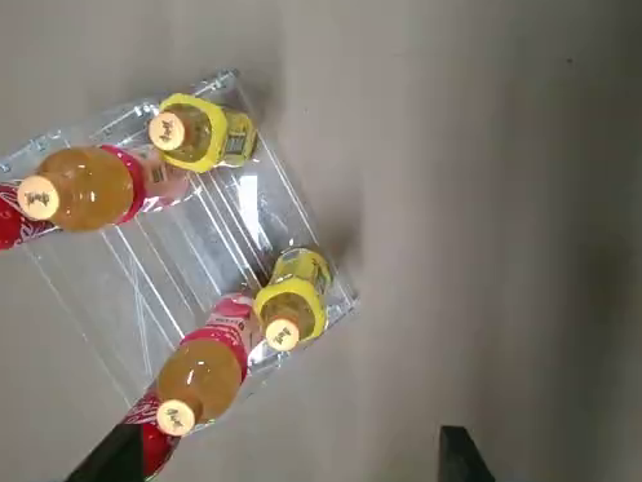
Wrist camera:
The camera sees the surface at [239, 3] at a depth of 577 millimeters.
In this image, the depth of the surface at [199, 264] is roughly 634 millimeters.
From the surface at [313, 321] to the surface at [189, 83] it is 329 millimeters.
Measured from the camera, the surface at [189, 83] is 596 millimeters away.
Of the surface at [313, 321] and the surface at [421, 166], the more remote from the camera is the surface at [421, 166].
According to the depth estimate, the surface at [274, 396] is 662 millimeters from the camera.
